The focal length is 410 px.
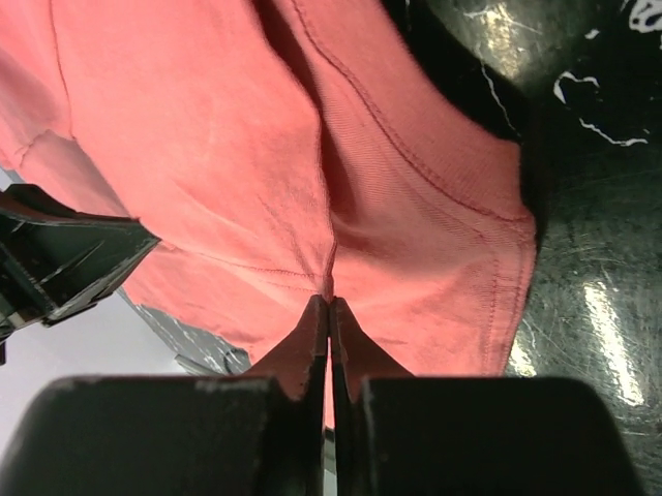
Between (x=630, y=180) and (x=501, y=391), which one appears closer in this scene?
(x=501, y=391)

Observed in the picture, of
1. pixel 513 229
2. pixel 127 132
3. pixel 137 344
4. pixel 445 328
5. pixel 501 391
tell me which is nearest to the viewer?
pixel 501 391

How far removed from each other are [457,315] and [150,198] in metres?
0.199

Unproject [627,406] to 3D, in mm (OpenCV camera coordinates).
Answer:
(102, 54, 140)

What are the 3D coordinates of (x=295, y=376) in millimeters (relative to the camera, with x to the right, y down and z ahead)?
(-8, 24, 78)

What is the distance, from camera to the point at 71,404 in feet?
0.108

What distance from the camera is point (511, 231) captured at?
0.375 ft

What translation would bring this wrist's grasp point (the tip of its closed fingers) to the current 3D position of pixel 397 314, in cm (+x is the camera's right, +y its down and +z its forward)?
(3.0, 0.8, 3.1)

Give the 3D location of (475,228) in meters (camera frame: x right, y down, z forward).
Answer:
(0.041, -0.007, 0.119)

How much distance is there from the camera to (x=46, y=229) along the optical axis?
10.53 inches

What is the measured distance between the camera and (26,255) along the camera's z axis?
0.862ft

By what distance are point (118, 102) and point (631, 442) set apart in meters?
0.278

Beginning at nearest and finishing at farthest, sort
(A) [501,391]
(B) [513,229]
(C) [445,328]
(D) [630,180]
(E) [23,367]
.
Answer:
(A) [501,391], (D) [630,180], (B) [513,229], (C) [445,328], (E) [23,367]

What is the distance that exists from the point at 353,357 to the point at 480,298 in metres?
0.069

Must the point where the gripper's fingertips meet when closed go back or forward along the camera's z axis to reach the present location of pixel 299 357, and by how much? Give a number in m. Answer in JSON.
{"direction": "back", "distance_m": 0.059}

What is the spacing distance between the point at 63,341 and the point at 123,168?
0.633m

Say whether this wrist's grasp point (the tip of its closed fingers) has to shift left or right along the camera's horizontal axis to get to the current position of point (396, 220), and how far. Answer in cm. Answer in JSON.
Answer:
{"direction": "right", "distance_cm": 2.2}

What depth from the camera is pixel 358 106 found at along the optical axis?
11.7 centimetres

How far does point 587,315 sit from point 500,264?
3.2 cm

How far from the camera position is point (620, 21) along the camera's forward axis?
0.076 m

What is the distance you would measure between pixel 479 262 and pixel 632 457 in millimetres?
106

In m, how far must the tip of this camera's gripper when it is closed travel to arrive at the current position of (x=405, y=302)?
0.037

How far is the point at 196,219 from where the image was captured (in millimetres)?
228

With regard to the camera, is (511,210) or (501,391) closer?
(501,391)

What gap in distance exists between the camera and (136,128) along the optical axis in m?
0.217

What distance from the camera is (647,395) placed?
5.17 inches

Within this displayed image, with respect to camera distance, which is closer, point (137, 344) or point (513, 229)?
point (513, 229)
